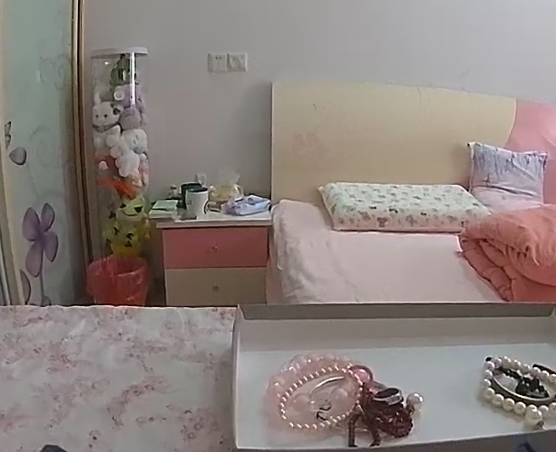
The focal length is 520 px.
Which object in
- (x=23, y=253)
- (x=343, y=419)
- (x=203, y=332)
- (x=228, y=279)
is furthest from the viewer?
(x=228, y=279)

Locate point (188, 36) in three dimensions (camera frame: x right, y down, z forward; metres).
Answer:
(-0.409, -0.885, 2.276)

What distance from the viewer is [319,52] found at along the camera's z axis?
2331mm

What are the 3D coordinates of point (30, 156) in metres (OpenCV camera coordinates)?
(-0.903, -0.280, 1.752)

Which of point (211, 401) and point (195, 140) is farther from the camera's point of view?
point (195, 140)

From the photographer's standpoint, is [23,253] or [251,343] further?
[23,253]

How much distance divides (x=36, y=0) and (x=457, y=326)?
75.34 inches

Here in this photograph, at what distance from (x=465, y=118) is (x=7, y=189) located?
1987mm

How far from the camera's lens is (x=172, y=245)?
6.956 ft

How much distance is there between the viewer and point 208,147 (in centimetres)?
239.6

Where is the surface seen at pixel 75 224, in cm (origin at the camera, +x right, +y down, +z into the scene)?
(-92.6, -2.9, 226.5)

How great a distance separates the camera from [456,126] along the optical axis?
2363mm

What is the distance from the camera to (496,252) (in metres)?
1.544

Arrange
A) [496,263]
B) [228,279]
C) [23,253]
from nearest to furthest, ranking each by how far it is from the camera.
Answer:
[496,263]
[23,253]
[228,279]

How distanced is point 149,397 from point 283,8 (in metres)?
2.223

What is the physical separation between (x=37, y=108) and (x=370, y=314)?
5.755ft

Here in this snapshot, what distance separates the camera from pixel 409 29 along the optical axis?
2.327 metres

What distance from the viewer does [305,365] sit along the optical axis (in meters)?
0.404

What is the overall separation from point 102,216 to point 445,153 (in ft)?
5.245

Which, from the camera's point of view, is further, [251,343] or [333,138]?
[333,138]

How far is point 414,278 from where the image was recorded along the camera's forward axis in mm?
1514

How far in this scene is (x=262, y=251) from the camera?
2140 mm

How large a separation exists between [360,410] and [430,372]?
0.330 ft
